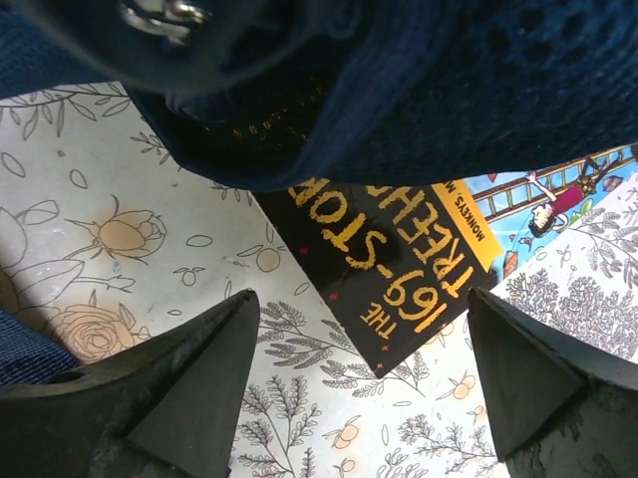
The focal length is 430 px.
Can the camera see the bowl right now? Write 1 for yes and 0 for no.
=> 0
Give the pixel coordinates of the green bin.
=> I can't tell, because I don't see any green bin.
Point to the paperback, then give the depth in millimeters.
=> (391,255), 158mm
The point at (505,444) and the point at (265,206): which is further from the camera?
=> the point at (265,206)
